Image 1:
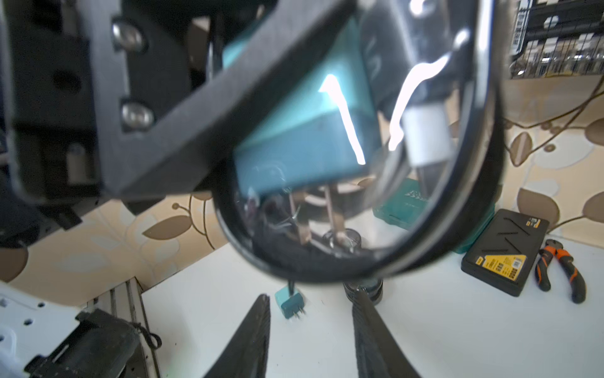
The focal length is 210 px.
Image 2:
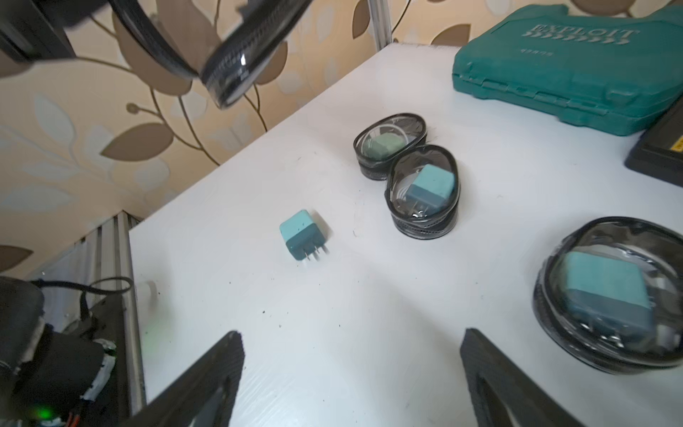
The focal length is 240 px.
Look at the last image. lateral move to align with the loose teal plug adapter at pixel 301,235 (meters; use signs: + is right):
-0.05
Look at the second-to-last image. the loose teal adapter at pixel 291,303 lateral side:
left
